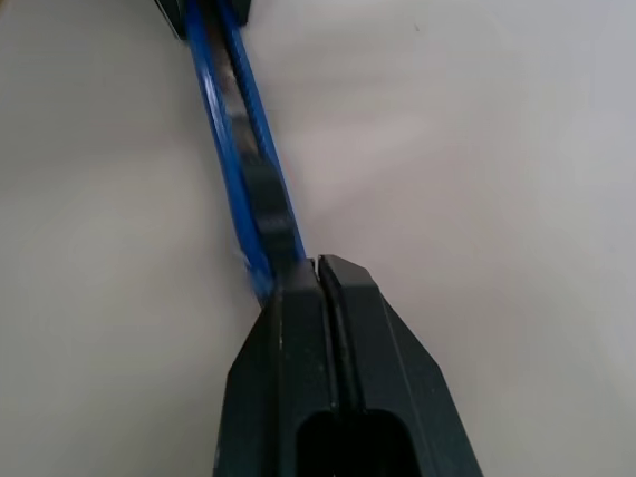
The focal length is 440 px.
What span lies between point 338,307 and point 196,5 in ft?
0.323

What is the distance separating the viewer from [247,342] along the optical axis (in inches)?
2.68

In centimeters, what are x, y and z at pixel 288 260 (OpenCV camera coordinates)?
(-0.6, 0.5, 9.5)

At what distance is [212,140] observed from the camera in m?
0.110

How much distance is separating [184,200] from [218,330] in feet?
0.105

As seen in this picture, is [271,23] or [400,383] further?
[271,23]

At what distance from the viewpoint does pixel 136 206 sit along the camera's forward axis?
0.329ft

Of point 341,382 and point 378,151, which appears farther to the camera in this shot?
point 378,151

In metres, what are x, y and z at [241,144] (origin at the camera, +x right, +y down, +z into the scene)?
(-0.019, -0.023, 0.107)

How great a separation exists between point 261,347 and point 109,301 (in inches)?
1.76

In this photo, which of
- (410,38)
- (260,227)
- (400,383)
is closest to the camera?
(400,383)

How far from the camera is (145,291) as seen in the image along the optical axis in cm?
9.4

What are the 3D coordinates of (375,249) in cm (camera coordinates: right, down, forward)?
(1.4, 0.3, 10.9)

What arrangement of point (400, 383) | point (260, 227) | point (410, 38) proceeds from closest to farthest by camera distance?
point (400, 383) < point (260, 227) < point (410, 38)

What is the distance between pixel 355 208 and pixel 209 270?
0.129 ft

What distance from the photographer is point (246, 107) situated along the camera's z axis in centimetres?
11.2

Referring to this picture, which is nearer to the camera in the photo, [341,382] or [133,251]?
[341,382]

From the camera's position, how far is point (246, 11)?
0.405 feet

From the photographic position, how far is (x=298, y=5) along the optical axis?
0.130 m

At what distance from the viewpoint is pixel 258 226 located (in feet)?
0.312

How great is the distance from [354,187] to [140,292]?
5.8 centimetres

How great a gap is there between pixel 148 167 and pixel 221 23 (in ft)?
0.158

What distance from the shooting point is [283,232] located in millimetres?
96
